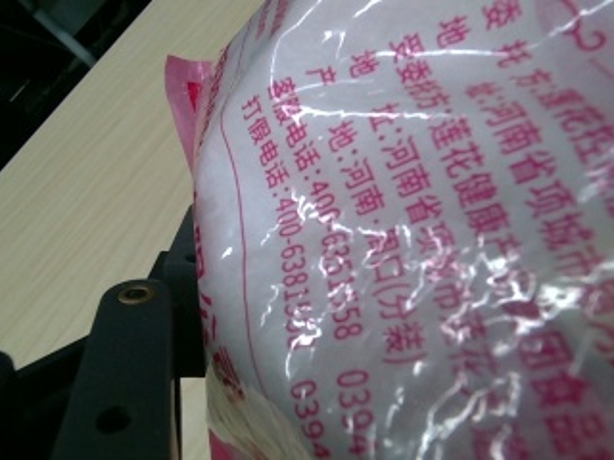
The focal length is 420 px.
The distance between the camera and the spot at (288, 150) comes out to 75 mm.
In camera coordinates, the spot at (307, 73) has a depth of 77 mm.
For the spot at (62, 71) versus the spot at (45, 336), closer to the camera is the spot at (45, 336).
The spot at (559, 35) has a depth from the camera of 66 mm.
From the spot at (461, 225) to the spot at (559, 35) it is 33 mm.
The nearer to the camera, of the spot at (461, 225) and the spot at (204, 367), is the spot at (461, 225).
